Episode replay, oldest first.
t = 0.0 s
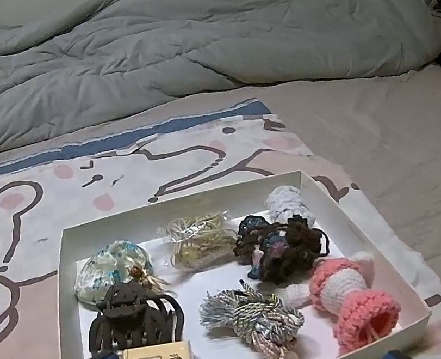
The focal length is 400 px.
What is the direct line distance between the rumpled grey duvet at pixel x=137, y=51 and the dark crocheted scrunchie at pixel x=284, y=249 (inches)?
Estimated: 26.8 inches.
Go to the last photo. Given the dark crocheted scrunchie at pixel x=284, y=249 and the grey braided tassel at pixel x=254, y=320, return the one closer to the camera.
the grey braided tassel
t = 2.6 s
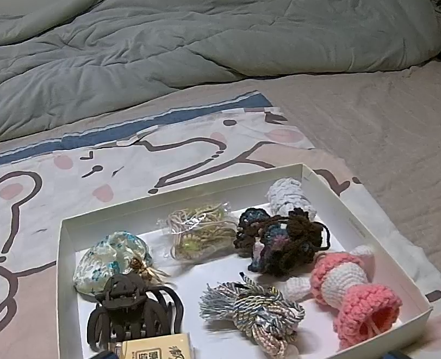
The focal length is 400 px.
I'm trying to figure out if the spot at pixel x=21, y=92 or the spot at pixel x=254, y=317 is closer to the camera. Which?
The spot at pixel x=254, y=317 is closer.
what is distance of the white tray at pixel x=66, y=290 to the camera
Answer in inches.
About 15.4 inches from the camera.
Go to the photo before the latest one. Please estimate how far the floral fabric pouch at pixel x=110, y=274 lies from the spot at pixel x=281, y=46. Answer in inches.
That's roughly 29.5 inches.
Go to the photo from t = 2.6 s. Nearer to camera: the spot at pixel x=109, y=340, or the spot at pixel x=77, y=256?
That would be the spot at pixel x=109, y=340.
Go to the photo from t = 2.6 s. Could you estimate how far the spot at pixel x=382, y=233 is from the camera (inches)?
I'd estimate 17.9 inches.
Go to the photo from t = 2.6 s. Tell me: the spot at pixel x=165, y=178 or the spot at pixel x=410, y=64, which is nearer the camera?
That's the spot at pixel x=165, y=178.
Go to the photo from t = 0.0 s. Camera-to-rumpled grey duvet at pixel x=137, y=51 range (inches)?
Around 35.7 inches.
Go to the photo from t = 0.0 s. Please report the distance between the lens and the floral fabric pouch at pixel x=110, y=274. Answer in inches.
About 16.2 inches from the camera.
